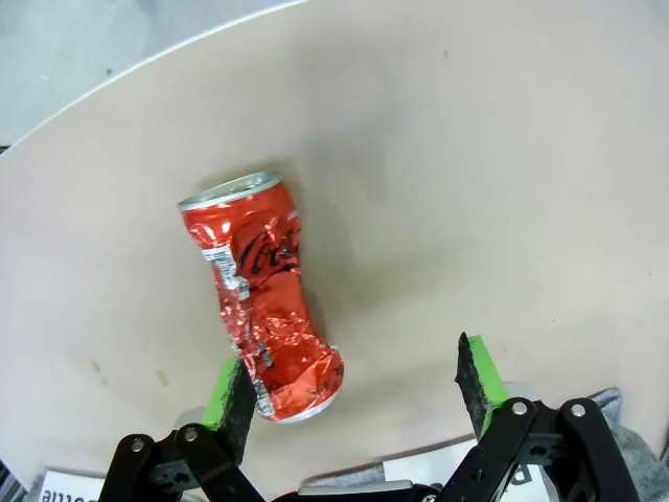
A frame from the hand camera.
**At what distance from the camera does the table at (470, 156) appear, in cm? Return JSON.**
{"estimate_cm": 18.8}

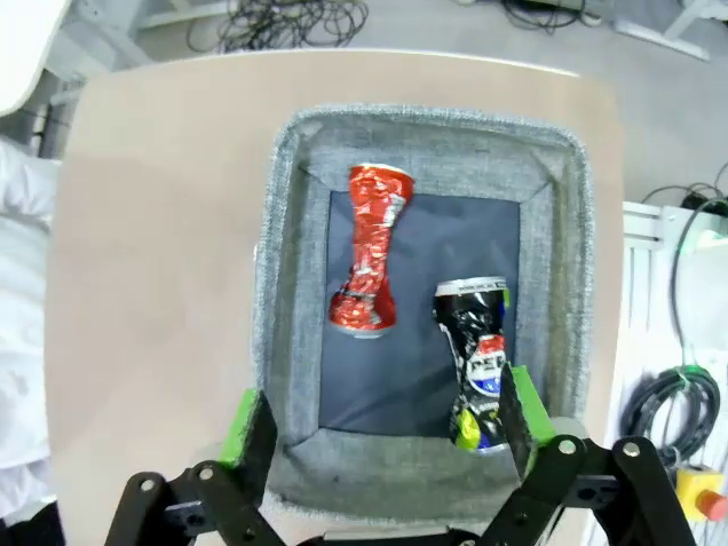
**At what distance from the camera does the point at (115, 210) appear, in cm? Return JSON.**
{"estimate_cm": 37.0}

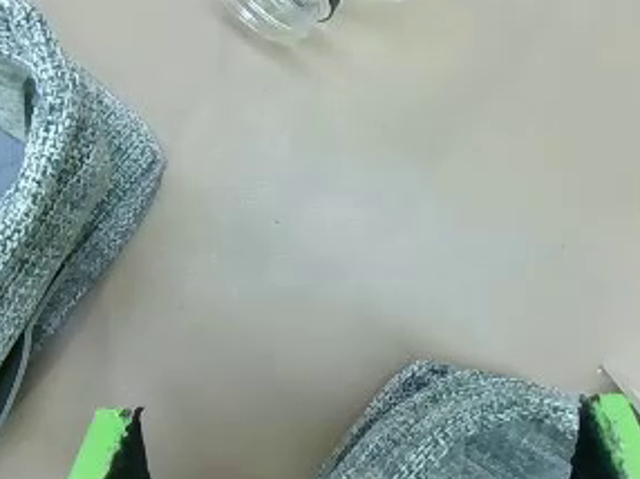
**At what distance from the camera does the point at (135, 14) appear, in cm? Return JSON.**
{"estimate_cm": 26.9}

